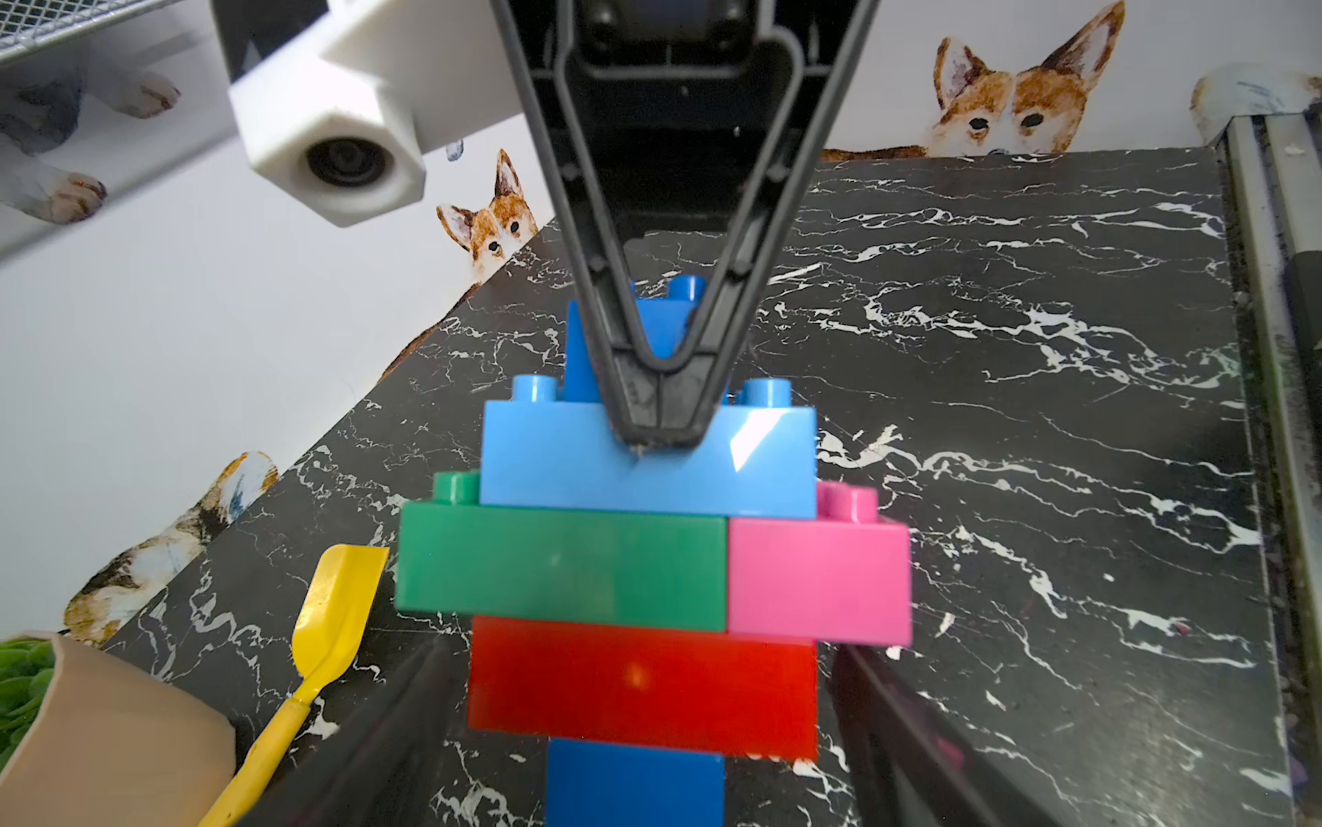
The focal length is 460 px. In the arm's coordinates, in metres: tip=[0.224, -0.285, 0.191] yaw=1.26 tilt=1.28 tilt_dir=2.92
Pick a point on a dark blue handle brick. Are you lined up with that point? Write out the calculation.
Dark blue handle brick: pixel (637, 781)
Spot straight below the gripper: (647, 664)
Gap right in the picture ≈ -0.003 m
Gap up in the picture ≈ -0.017 m
Picture right, in the arm's axes = (cos(yaw), sin(yaw)) = (cos(1.26), sin(1.26)) = (0.306, 0.952)
Picture up, in the arm's axes = (-sin(yaw), cos(yaw)) = (-0.952, 0.306)
Move = gap right × picture right + gap up × picture up = -0.003 × (0.306, 0.952) + (-0.017) × (-0.952, 0.306) = (0.015, -0.008) m
Goal = tip + move = (0.224, -0.285) + (0.015, -0.008) = (0.239, -0.293) m
Distance to move = √(0.015² + (-0.008)²) = 0.017 m
Lined up (within 0.02 m)? 0.017 < 0.02, so yes
